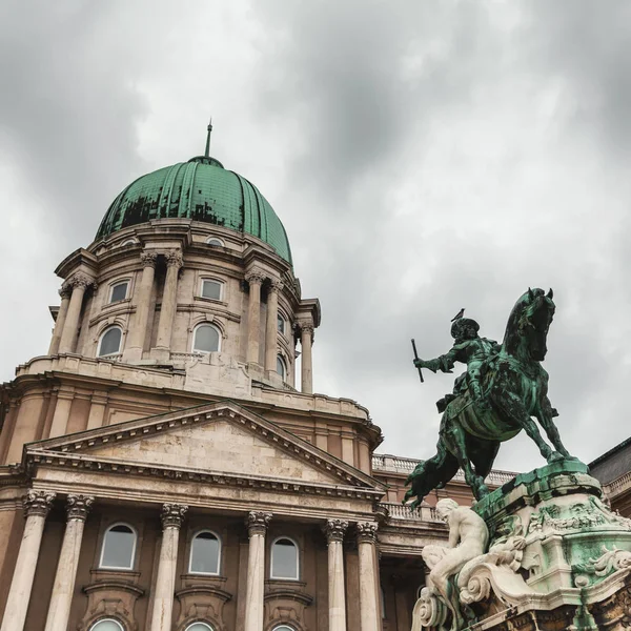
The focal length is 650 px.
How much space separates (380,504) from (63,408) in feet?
50.1

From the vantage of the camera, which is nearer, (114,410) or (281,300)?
(114,410)

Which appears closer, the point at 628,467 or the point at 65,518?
the point at 65,518

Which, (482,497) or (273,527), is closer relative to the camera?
(482,497)

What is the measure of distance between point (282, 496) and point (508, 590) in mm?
23230

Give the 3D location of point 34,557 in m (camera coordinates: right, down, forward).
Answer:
(-10.28, 8.86, 23.77)

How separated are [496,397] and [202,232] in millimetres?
41031

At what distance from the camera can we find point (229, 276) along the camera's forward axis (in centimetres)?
4503

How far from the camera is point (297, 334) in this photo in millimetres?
48844

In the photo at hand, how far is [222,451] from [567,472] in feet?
77.8

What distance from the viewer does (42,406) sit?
30281 millimetres

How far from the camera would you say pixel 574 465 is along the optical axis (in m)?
6.31

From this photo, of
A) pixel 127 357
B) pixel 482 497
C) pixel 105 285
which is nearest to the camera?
pixel 482 497

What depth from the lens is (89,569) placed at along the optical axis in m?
26.2

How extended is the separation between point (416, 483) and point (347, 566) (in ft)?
72.5

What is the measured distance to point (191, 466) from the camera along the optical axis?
27422 mm

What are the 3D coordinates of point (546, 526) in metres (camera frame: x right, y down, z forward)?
(2.05, 1.88, 5.79)

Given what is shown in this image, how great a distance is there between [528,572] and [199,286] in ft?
130

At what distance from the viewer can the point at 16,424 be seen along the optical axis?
30109mm

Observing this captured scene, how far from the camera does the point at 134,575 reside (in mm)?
26609

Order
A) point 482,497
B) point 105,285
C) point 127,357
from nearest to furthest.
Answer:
1. point 482,497
2. point 127,357
3. point 105,285

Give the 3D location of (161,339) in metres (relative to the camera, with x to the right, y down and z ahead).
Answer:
(-9.18, 1.41, 38.75)

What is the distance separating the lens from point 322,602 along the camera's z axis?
92.2ft
